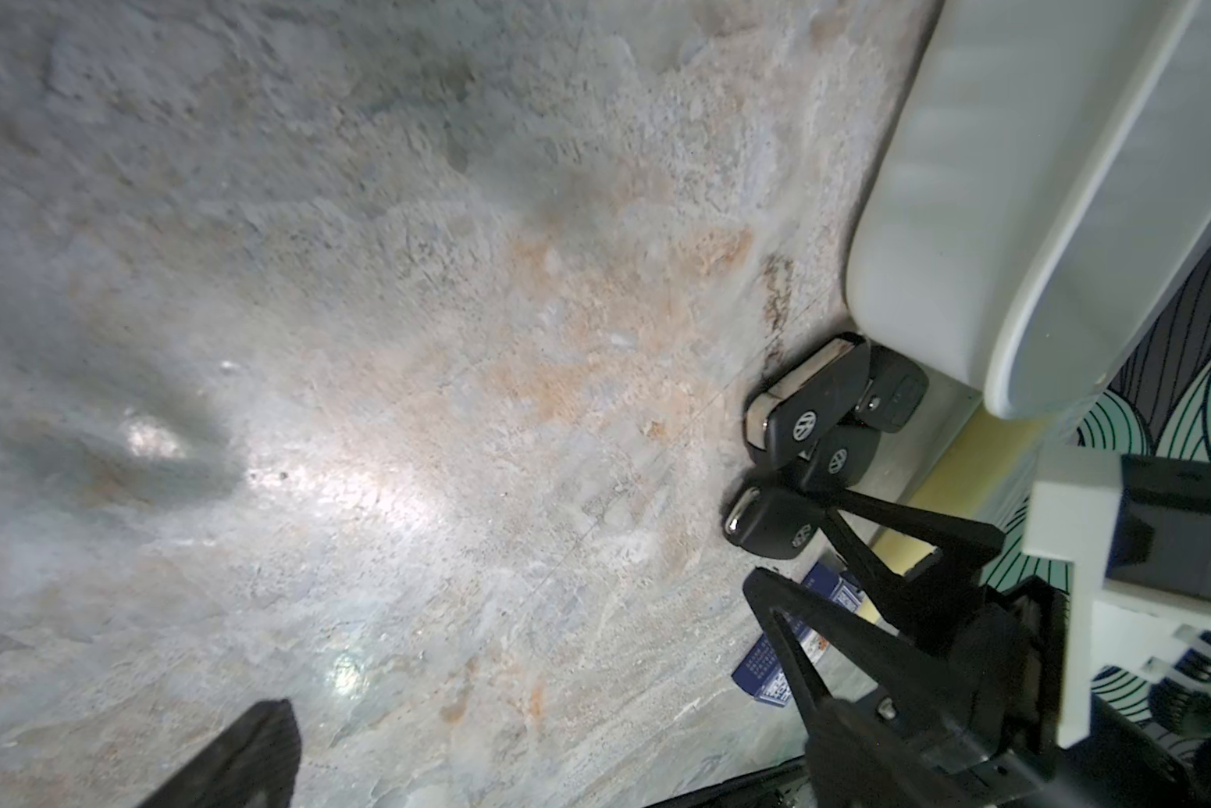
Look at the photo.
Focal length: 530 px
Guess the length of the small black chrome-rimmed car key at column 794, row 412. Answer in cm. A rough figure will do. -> approx. 6 cm
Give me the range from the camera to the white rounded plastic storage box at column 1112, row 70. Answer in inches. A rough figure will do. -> approx. 5 in
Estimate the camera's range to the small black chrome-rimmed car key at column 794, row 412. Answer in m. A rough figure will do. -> approx. 0.20 m
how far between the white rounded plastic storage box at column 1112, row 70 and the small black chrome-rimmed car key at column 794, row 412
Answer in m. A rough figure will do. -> approx. 0.12 m
